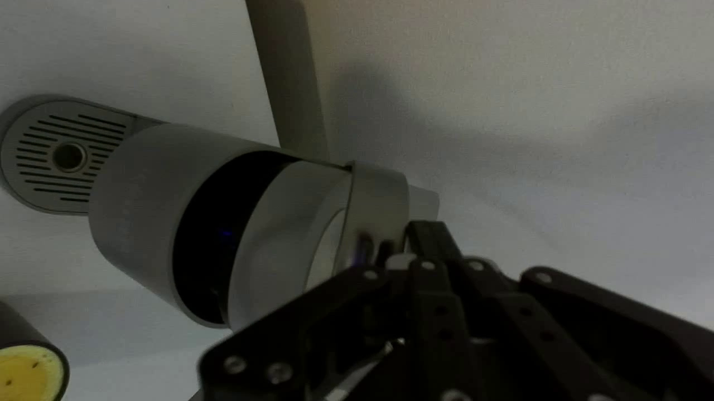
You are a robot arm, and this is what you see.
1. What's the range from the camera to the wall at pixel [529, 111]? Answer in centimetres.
59.9
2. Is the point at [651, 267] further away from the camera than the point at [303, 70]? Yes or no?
no
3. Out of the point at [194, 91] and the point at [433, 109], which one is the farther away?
point at [433, 109]
